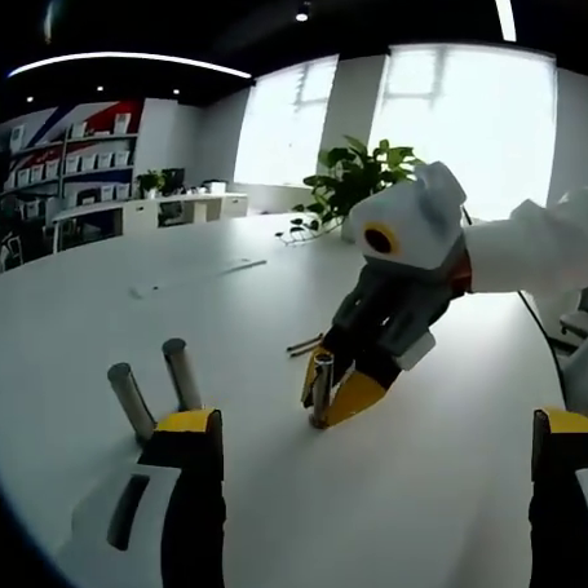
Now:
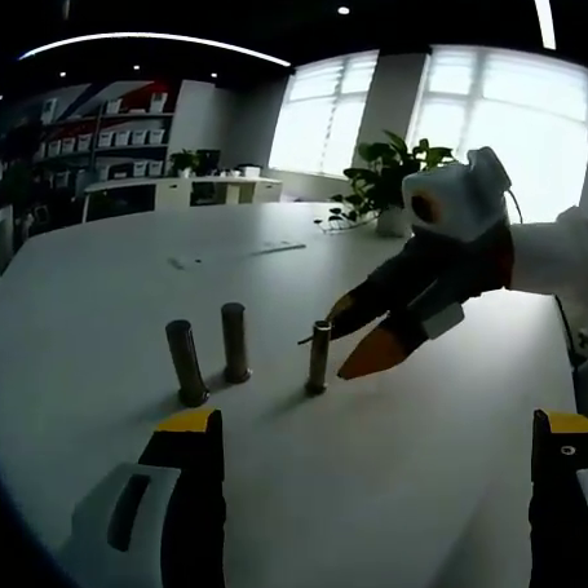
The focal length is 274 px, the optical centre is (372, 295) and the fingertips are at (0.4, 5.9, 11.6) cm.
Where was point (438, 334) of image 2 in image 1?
[413, 363]
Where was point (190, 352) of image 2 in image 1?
[134, 396]
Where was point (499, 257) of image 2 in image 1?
[459, 272]
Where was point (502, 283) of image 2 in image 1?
[464, 289]
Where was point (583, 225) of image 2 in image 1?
[539, 217]
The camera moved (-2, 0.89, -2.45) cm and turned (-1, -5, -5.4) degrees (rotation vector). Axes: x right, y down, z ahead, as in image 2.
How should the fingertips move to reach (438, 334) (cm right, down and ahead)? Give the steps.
Same point in image 1: (413, 363)
Lens distortion: too large to triangulate
Estimated depth ≈ 20.2 cm
Right of the camera = (x − centre x) × depth ÷ focal length = (438 − 372) × 20.2 ÷ 274 = 4.9 cm
Down from the camera = (y − centre y) × depth ÷ focal length = (334 − 295) × 20.2 ÷ 274 = 2.9 cm
From the fingertips = (right, down, depth) − fingertips = (4.9, 2.9, 20.2) − (0.4, 5.9, 11.6) = (4.5, -3.0, 8.6) cm
Would closing now pinch that exact spot? no
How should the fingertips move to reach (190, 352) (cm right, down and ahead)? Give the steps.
Same point in image 1: (134, 396)
Lens distortion: too large to triangulate
Estimated depth ≈ 15.3 cm
Right of the camera ≈ -12.4 cm
Down from the camera ≈ 3.9 cm
From the fingertips = (right, down, depth) − fingertips = (-12.4, 3.9, 15.3) − (0.4, 5.9, 11.6) = (-12.8, -2.0, 3.7) cm
Would closing now pinch that exact spot? no
